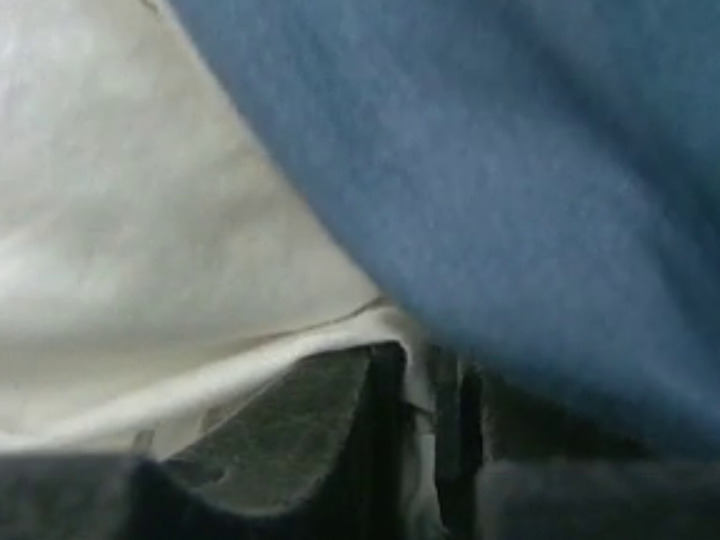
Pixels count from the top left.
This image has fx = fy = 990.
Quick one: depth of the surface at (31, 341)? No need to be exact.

14 centimeters

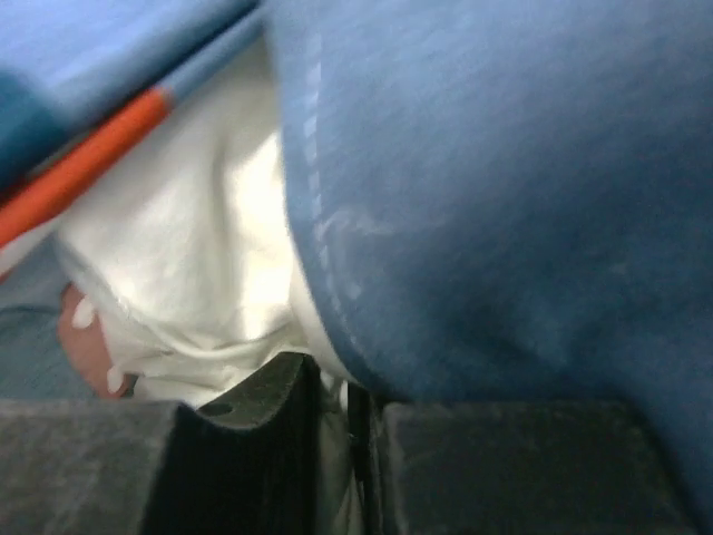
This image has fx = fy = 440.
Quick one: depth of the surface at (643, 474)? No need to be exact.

3 centimeters

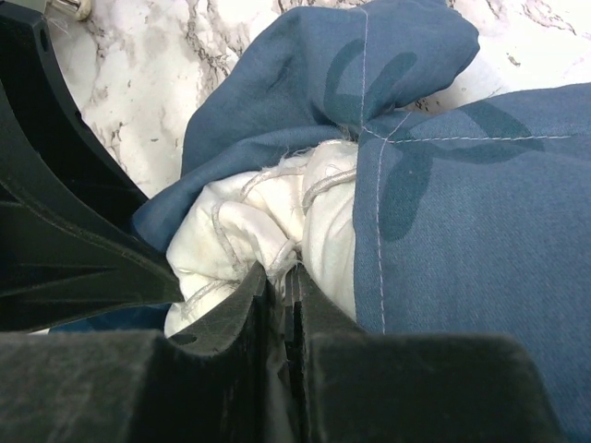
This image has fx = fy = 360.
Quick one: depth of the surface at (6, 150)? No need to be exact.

10 centimeters

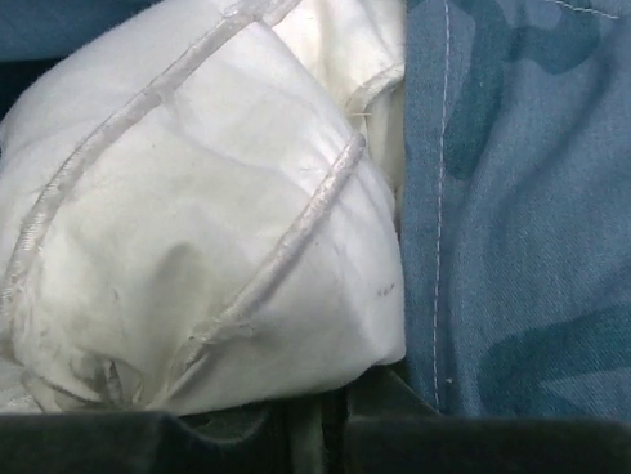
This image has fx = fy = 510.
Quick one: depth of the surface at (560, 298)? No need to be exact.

10 centimeters

